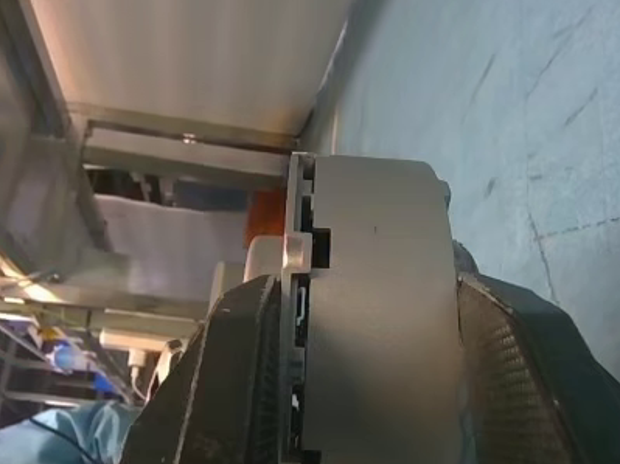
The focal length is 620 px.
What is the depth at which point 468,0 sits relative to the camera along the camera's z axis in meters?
0.354

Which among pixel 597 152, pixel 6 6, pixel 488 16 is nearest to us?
pixel 597 152

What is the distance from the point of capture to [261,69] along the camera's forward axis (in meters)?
0.861

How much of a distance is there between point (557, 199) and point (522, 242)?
2.7 centimetres

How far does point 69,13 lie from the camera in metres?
0.776

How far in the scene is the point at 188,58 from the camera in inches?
33.51

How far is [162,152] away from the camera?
102.3 cm

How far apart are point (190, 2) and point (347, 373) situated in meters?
0.759

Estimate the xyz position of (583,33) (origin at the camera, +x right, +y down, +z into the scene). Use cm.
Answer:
(10.2, -7.4, 23.0)

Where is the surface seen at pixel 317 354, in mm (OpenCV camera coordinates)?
(1, 19, 92)

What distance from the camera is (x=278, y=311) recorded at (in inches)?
3.72

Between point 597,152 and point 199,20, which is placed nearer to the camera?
point 597,152

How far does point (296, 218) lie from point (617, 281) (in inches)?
5.08

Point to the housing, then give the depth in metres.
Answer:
(375, 368), 0.092 metres

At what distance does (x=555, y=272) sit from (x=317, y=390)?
0.161 metres

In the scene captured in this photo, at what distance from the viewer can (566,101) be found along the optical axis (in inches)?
9.26

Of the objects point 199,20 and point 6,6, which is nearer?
point 6,6

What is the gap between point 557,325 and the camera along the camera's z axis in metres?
0.077
